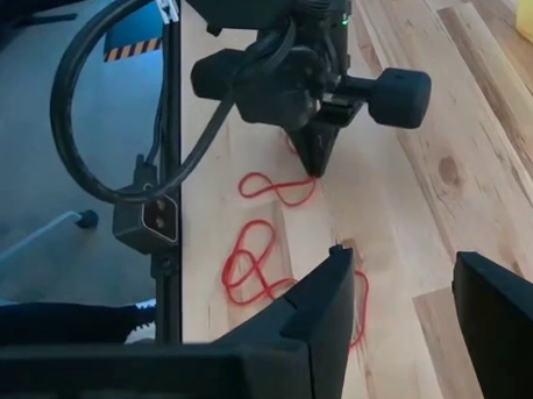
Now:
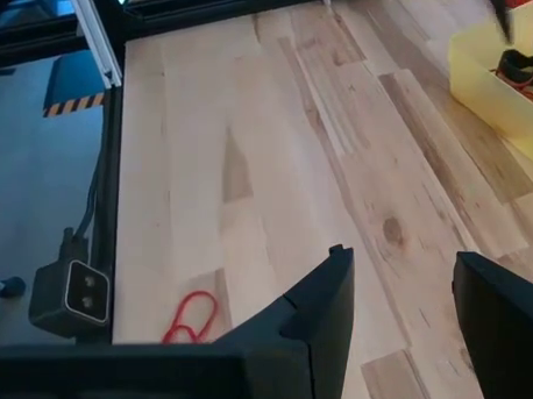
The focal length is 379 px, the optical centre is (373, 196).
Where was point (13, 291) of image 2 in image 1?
[88, 222]
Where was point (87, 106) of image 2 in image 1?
[143, 51]
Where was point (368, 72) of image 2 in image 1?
[426, 6]
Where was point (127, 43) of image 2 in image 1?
out of view
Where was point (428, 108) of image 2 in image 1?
[490, 44]
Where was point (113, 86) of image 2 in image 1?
[171, 21]
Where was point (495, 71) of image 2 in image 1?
out of view
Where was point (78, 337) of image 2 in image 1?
[153, 255]
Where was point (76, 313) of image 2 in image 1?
[151, 231]
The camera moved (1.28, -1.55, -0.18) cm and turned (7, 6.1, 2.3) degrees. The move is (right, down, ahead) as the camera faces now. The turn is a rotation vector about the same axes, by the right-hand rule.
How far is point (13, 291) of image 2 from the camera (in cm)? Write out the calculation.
In image 1: (88, 222)
Lens distortion: small
Without the rotation = (88, 222) rotated by (-7, -6.1, -2.3) degrees = (15, 288)
Disparity in y = 288 - 291 = -3 px, too small to triangulate
Depth ≈ 125.2 cm
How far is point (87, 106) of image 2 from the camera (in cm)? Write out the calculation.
In image 1: (143, 51)
Lens distortion: small
Without the rotation = (143, 51) rotated by (-7, -6.1, -2.3) degrees = (89, 104)
Disparity in x = 89 - 87 = 2 px, too small to triangulate
Depth ≈ 182.9 cm
